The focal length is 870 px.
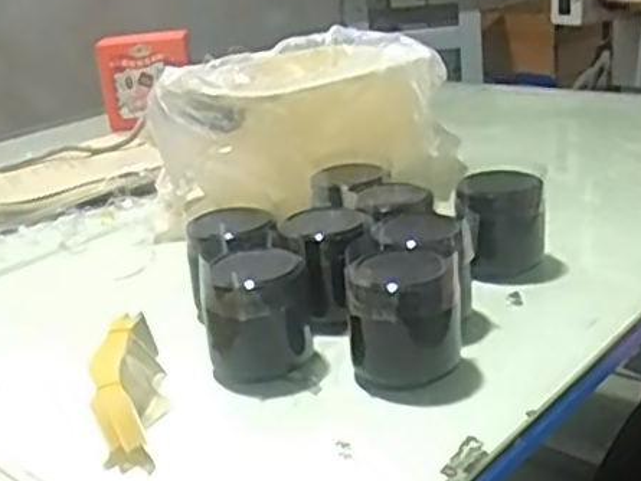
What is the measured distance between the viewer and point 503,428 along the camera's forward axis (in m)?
0.474

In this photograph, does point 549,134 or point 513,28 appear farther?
point 513,28

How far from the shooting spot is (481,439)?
1.527 ft

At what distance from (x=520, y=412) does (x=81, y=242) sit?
466 mm

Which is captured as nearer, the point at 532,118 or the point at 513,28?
the point at 532,118

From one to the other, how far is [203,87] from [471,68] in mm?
915

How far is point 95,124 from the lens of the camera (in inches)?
47.53

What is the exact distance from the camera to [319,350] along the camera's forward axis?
22.59 inches

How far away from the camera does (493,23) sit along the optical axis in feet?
6.884

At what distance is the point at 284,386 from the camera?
533mm

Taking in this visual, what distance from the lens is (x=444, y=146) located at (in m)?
0.831

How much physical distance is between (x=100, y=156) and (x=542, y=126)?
0.607m

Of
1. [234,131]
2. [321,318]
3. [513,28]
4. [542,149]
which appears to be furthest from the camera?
[513,28]

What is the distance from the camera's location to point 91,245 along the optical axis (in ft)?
2.600

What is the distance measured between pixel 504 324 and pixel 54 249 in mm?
423

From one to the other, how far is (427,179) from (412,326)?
1.152ft

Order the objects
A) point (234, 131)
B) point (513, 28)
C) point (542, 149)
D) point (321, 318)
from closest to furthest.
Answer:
point (321, 318) < point (234, 131) < point (542, 149) < point (513, 28)

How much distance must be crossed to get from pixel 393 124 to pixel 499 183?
166mm

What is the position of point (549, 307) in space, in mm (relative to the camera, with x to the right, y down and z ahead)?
(159, 47, 605)

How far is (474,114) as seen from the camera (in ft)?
4.093

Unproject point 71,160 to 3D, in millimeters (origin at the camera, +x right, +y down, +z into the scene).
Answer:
(-288, -92, 998)

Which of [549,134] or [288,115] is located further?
[549,134]

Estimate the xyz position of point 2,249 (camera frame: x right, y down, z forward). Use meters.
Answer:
(-0.292, 0.009, 0.792)
